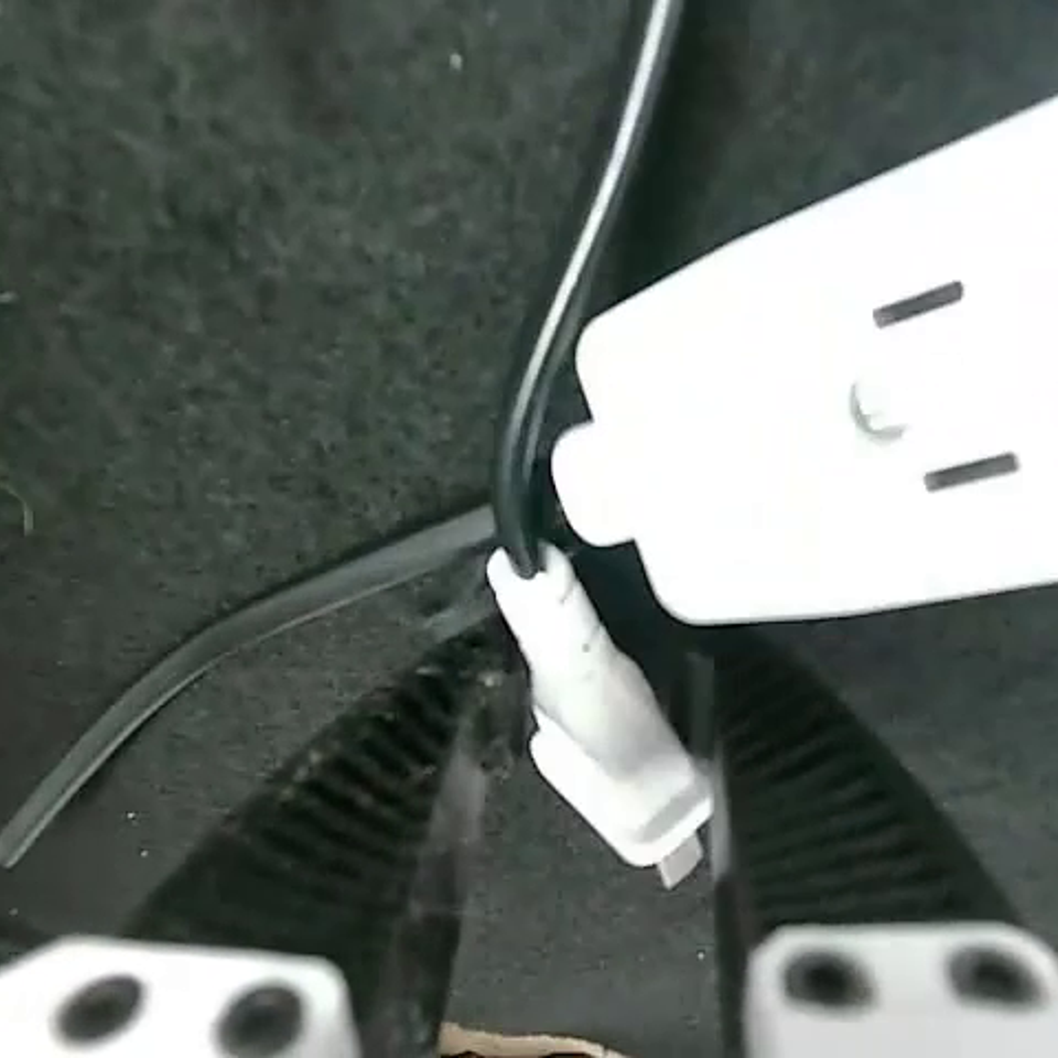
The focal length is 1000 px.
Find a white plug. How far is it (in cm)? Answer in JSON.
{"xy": [607, 741], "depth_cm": 11.5}
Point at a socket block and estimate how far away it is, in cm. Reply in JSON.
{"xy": [942, 441], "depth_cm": 7.2}
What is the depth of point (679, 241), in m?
0.091
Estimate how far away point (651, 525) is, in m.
0.086
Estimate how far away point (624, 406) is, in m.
0.083
